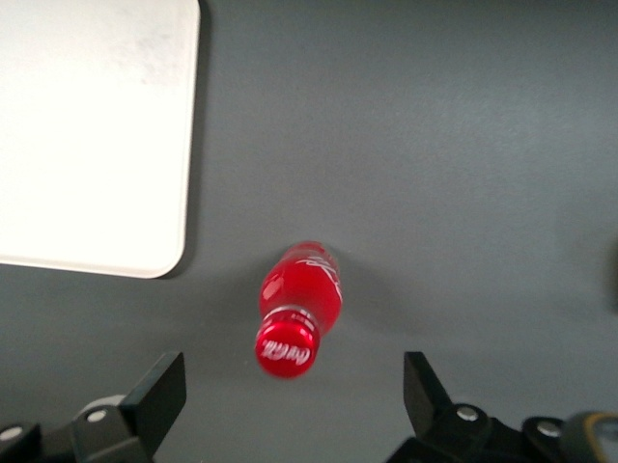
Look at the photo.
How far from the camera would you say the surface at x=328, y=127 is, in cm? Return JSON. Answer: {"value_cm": 33.2}
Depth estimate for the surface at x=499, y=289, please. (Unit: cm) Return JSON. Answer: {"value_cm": 34.1}
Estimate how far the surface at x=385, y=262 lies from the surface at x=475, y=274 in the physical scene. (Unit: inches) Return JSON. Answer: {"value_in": 3.3}
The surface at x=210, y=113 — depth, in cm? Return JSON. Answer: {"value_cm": 33.3}
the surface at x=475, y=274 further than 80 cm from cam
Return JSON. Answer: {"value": false}
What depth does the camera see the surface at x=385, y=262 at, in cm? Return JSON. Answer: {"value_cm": 34.1}
